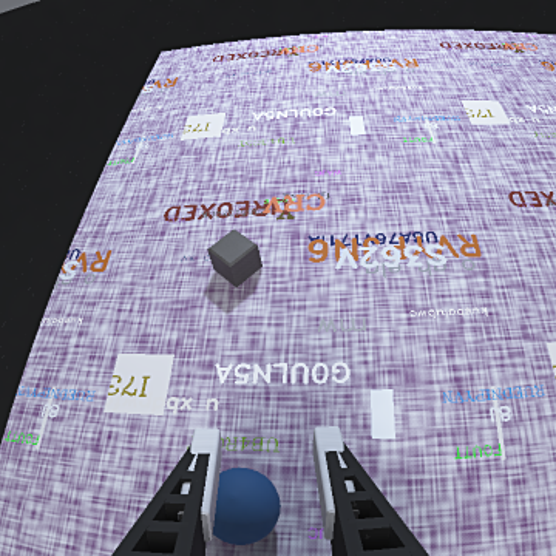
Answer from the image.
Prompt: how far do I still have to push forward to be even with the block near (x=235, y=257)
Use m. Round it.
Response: Estimated 0.20m.

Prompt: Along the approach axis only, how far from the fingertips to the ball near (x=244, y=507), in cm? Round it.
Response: Roughly 5cm ahead of the tips.

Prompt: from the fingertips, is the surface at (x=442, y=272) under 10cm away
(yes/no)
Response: No

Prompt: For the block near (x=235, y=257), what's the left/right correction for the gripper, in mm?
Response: It's 19mm to the left.

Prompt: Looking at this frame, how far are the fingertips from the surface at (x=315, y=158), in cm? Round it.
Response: Looks like 33cm.

